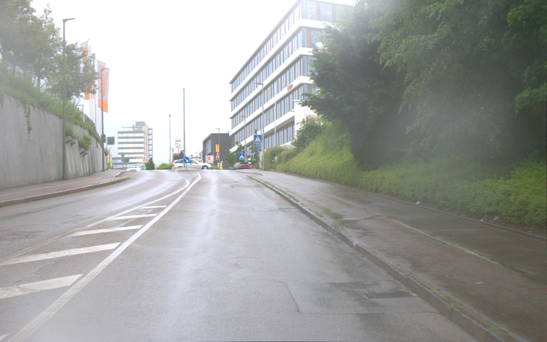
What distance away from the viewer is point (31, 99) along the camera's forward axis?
41.6m

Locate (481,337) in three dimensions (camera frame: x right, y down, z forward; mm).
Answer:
(1740, 1395, 8088)

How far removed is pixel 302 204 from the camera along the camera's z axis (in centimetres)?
2916

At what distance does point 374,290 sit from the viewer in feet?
35.9

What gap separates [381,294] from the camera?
35.2 feet

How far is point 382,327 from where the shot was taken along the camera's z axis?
345 inches

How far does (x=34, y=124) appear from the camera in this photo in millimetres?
41981

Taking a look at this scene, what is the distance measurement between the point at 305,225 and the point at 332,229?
1243 mm

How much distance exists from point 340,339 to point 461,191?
14.2 metres

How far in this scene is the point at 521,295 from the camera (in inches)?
377

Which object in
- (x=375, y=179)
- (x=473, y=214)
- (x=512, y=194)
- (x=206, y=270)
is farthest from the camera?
(x=375, y=179)

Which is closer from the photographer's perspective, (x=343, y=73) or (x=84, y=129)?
(x=343, y=73)

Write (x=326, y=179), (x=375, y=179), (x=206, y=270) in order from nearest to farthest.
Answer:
(x=206, y=270) < (x=375, y=179) < (x=326, y=179)

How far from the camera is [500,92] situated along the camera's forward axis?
73.8 feet

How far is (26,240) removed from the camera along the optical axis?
16809mm

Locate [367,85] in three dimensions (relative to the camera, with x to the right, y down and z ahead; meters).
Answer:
(3.64, -3.11, 37.07)

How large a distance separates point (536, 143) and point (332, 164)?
74.8 feet

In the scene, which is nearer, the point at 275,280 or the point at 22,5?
the point at 275,280

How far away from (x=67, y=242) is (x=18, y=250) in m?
1.27

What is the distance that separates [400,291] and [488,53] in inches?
485

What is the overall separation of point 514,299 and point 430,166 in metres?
20.5

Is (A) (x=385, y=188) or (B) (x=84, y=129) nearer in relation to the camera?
(A) (x=385, y=188)

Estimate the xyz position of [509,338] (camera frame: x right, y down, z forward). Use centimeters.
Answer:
(182, 130, 747)
